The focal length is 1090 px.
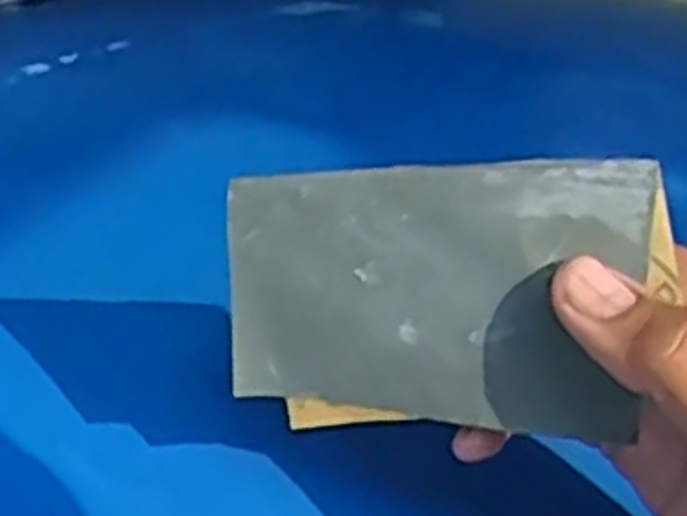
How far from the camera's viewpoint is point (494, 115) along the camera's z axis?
845 millimetres

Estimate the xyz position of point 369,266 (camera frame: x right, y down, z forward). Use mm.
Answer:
(7, 2, 296)

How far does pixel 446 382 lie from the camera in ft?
0.97

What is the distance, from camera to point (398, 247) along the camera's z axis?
0.956 ft

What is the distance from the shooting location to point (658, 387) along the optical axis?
24.9 cm

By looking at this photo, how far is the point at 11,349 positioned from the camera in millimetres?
433

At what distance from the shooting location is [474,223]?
283 millimetres

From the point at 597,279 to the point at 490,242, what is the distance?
0.098 feet

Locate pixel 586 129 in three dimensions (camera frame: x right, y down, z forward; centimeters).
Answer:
(17.9, -9.4, 79.5)

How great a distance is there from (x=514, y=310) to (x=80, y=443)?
0.18 meters

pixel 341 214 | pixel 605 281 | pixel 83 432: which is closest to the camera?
pixel 605 281

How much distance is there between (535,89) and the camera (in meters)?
0.81

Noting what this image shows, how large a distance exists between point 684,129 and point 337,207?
504 mm

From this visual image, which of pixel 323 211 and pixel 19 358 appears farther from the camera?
pixel 19 358

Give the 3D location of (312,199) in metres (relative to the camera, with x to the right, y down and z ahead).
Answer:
(-0.008, -0.016, 0.296)

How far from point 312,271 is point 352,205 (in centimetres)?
2.3

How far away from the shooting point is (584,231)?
27.7 centimetres

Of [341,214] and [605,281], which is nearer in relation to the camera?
[605,281]

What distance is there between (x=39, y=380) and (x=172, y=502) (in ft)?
0.27

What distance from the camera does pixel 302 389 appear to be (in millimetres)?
313

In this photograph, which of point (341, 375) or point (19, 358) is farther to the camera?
point (19, 358)

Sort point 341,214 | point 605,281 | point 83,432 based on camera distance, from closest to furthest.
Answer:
point 605,281 → point 341,214 → point 83,432

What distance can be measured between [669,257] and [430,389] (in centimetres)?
7.3
